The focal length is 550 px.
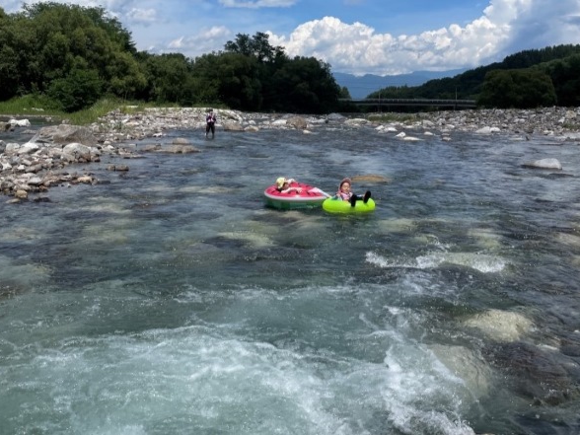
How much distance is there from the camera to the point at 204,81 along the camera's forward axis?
73.6 meters

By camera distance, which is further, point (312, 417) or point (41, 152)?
point (41, 152)

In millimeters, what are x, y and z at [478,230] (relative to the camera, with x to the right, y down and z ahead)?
(4300, 292, 12353)

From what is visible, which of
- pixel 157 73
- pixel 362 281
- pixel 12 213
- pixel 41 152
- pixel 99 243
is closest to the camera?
pixel 362 281

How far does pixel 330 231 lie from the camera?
481 inches

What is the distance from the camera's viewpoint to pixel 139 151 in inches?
982

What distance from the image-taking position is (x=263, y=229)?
40.6 feet

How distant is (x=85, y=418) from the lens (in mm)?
5275

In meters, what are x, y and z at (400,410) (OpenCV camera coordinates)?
(1.12, 1.96, 5.50)

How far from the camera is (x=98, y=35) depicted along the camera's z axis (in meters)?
58.4

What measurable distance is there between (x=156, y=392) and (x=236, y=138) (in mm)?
27672

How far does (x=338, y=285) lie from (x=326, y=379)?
2.93m

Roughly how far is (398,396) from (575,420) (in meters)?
1.74

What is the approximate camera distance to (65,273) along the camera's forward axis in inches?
362

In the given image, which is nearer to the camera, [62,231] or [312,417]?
[312,417]

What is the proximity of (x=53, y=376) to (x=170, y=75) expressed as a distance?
62979 millimetres

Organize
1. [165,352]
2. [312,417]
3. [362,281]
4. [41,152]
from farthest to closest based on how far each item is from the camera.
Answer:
[41,152]
[362,281]
[165,352]
[312,417]

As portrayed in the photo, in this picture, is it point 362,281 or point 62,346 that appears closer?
point 62,346

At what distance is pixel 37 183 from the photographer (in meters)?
15.8

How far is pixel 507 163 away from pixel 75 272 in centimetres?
1984

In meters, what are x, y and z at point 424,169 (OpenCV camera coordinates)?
(5.41, -1.94, 21.84)

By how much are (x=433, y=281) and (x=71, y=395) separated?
5.86 m

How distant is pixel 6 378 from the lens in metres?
5.94
